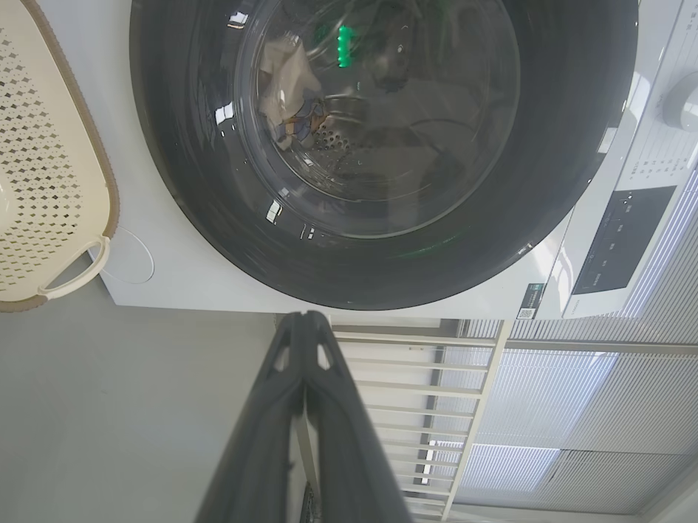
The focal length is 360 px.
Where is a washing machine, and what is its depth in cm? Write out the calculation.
Location: (397, 157)
Opposite edges: (111, 159), (696, 159)
Apparent size = 696 - 111 = 585 px
Actual size: about 64.6 cm
Distance from the camera = focal length * actual size / apparent size = 360 * 64.6 / 585 = 39.8 cm
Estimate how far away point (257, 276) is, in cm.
44.5
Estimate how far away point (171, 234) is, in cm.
48.6
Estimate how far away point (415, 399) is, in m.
1.432
